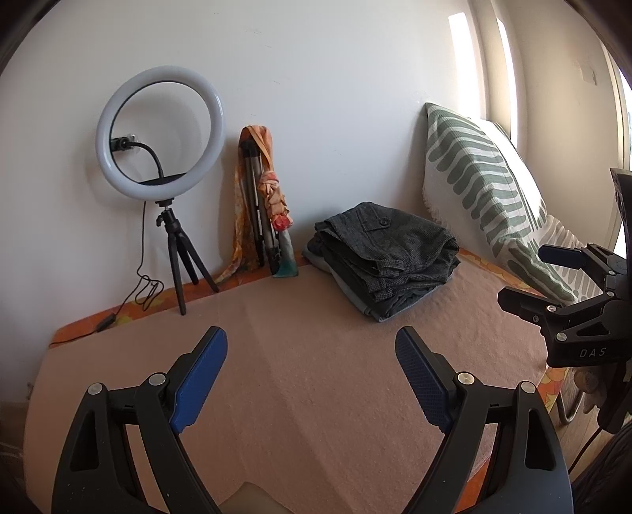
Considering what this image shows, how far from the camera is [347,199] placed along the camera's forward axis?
2.104ft

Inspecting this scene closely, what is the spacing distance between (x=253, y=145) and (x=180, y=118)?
179mm

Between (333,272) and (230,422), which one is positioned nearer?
(230,422)

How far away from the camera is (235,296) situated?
1.589 ft

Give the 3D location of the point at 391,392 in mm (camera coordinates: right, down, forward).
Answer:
(105, 170, 272)

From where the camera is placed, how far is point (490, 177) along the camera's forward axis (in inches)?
21.64

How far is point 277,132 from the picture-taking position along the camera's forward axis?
1.598 feet

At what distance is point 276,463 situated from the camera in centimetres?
19.8

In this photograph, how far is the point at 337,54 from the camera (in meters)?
0.439

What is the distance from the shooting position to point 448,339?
331mm

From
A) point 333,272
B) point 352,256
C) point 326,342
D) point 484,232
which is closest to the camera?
point 326,342

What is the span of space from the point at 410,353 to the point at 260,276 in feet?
1.581

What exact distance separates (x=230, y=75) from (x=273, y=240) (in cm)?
38.3

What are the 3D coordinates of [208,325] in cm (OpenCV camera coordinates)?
(-19.1, 11.7, 41.1)

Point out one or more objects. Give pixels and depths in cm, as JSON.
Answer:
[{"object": "peach blanket", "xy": [308, 388], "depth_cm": 29.2}, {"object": "small tripod", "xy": [173, 228], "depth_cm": 40.4}, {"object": "orange scarf", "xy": [277, 203], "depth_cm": 45.8}]

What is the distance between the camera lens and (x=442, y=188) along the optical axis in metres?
0.637

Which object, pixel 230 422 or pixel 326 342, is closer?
pixel 230 422

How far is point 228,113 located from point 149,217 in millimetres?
285
